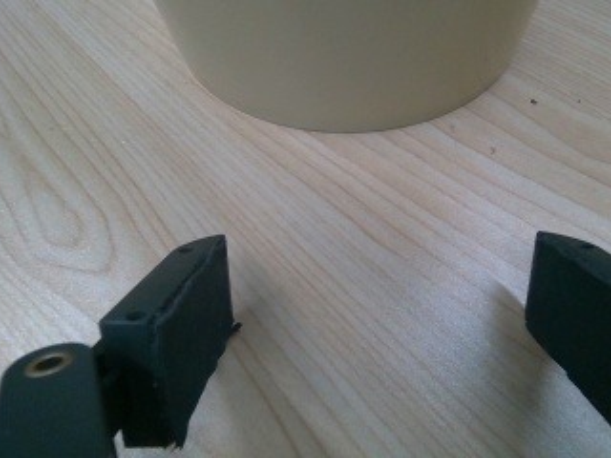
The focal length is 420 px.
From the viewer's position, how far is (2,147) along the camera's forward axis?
0.14m

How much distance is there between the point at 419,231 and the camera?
0.369ft

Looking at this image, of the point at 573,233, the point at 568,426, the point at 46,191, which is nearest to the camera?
the point at 568,426

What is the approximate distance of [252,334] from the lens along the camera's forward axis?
0.338 ft

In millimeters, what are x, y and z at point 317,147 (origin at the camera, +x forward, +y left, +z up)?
(130, -4, 25)

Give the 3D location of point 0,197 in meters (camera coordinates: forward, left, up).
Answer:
(0.131, 0.090, 0.009)

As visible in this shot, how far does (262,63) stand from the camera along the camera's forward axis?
0.12 m

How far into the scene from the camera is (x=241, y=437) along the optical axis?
92 mm

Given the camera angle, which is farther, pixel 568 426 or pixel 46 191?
pixel 46 191

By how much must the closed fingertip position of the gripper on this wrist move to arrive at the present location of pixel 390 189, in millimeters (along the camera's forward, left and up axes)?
(9, -6, 18)

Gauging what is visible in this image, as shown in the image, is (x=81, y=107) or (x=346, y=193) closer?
(x=346, y=193)

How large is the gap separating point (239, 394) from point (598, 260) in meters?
0.08

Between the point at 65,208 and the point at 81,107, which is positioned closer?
the point at 65,208

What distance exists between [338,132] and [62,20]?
126 mm

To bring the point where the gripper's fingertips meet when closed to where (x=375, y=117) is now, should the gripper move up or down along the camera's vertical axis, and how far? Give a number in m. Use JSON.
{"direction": "up", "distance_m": 0.041}

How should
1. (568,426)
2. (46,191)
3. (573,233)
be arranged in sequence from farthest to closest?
(46,191) → (573,233) → (568,426)

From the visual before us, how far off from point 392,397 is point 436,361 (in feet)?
0.04

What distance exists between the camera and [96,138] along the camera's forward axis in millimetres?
140

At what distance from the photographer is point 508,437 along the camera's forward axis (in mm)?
86

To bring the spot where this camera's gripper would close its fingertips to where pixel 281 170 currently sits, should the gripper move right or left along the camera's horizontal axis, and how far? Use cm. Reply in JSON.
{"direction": "left", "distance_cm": 2.6}

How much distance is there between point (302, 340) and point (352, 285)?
1.9 centimetres

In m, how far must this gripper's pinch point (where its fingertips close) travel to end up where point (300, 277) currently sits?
0.02

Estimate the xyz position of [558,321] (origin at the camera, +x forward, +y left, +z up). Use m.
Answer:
(0.074, -0.048, -0.018)

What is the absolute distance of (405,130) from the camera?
131 mm

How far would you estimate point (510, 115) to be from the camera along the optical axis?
13.0cm

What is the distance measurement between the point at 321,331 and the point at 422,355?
0.03 m

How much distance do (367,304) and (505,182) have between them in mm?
56
